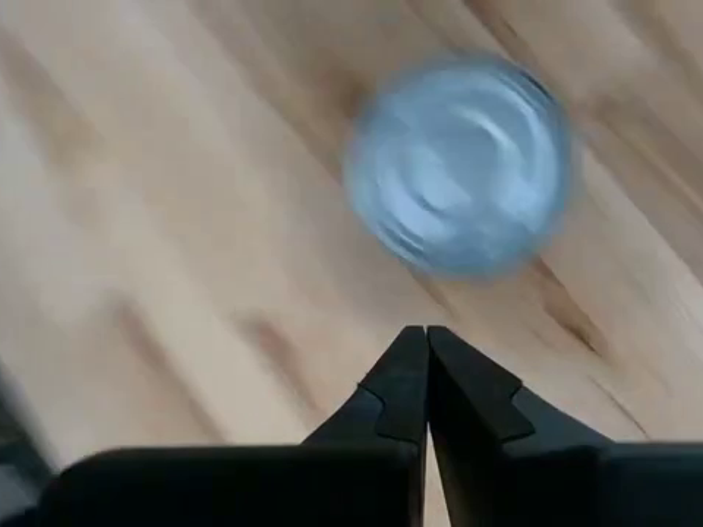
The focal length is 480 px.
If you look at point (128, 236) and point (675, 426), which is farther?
point (128, 236)

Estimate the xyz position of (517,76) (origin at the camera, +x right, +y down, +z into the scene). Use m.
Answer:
(0.073, -0.082, 0.204)

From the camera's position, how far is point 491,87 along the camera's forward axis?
0.196 meters

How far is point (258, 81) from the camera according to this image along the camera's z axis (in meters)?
0.236

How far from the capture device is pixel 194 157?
0.808ft

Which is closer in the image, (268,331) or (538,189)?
(538,189)

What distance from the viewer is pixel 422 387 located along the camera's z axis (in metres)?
0.074

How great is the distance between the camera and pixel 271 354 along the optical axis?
0.238 m

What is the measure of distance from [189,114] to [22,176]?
10.6 centimetres

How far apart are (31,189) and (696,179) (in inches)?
13.00

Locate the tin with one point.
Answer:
(457, 166)

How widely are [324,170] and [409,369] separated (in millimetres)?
163

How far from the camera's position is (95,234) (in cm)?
26.2

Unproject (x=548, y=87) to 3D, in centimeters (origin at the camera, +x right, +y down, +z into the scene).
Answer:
(8.6, -7.7, 20.2)

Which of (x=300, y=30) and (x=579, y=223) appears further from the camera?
(x=300, y=30)

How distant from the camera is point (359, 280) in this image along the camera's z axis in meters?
0.226

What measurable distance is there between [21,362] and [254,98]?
197 millimetres

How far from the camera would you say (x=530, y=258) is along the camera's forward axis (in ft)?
0.675
